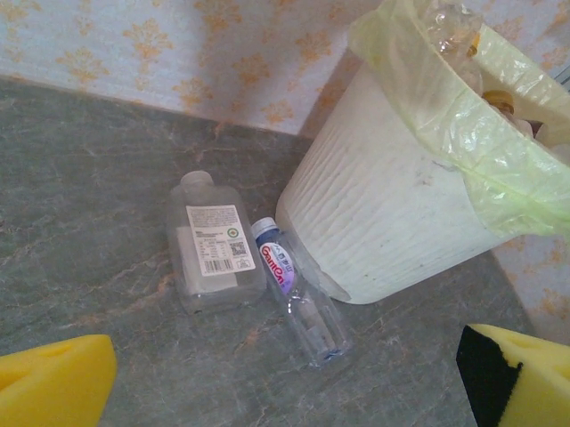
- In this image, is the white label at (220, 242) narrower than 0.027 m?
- nope
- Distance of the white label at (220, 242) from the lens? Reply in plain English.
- The estimated depth of the white label at (220, 242) from the camera is 0.378 m.
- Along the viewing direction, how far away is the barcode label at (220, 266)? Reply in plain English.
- From the viewpoint of this photo, the barcode label at (220, 266) is 0.361 m away.
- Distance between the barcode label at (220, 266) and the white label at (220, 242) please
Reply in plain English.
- The white label at (220, 242) lies at a distance from the barcode label at (220, 266) of about 0.029 m.
